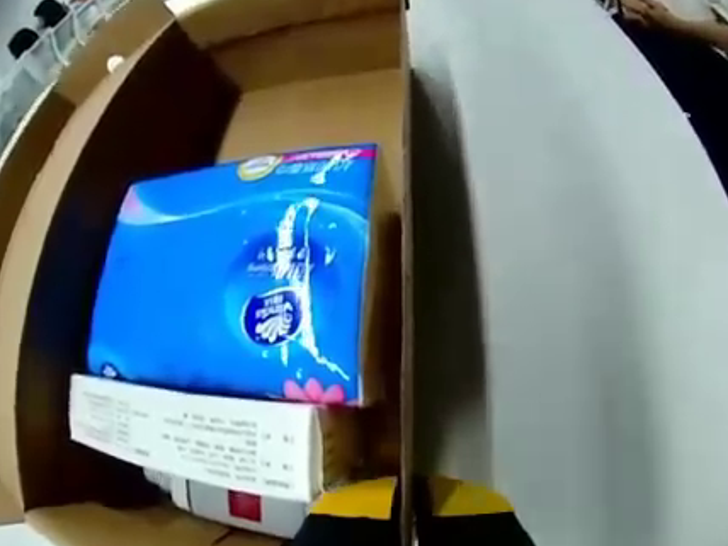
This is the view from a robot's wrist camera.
Operator: Is the spot at (x=383, y=84) at a shallower depth than the spot at (x=495, y=257)?
Robot: No.
Operator: Identify whichever of the spot at (x=449, y=191) and the spot at (x=375, y=458) lies farther from the camera.
Robot: spot at (x=449, y=191)
Operator: does the spot at (x=431, y=125) sit further than 10 cm away from the lens
Robot: Yes.
Operator: Guess how far the spot at (x=138, y=121) is from the lens. In cm, please.
Robot: 16.4
